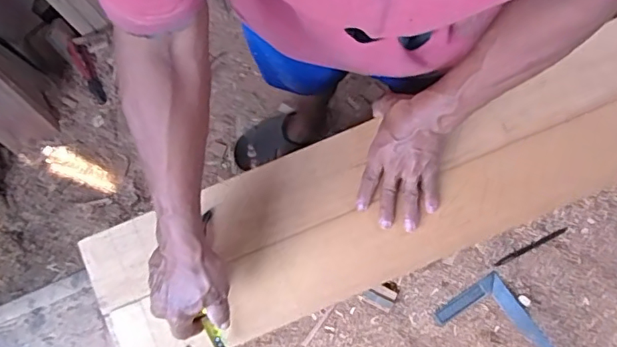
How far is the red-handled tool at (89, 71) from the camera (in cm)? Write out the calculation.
Edges: (70, 40), (106, 102)
Physical size across the view ≈ 19.6 cm
Apparent size = sqrt((106 - 70)^2 + (102 - 40)^2) = 72 px
Focal length ≈ 530 px
Depth = focal length * physical size / apparent size = 530 * 19.6 / 72 = 144.3 cm
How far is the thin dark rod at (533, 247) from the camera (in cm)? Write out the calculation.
Edges: (493, 265), (567, 228)
Physical size across the view ≈ 14.7 cm
Apparent size = sqrt((567 - 493)^2 + (265 - 228)^2) = 83 px
Depth = focal length * physical size / apparent size = 530 * 14.7 / 83 = 93.9 cm
